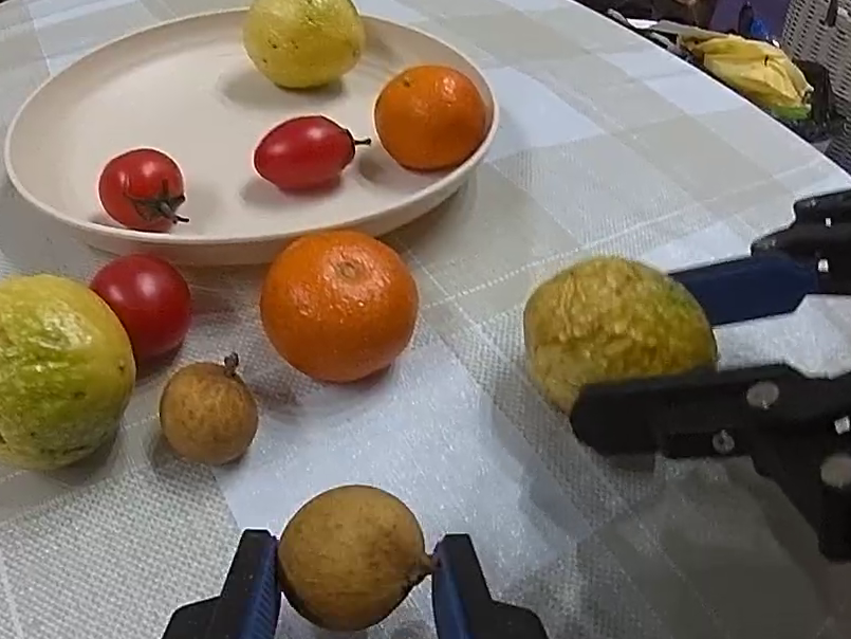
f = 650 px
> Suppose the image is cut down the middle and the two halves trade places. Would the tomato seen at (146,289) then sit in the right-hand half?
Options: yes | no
yes
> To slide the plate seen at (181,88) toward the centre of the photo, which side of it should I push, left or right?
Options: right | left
left
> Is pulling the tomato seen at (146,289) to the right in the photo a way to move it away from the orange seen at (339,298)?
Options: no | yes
no
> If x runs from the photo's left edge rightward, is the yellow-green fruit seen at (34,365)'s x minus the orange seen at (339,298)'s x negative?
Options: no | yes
yes
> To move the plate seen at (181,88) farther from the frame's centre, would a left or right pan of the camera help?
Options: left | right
right
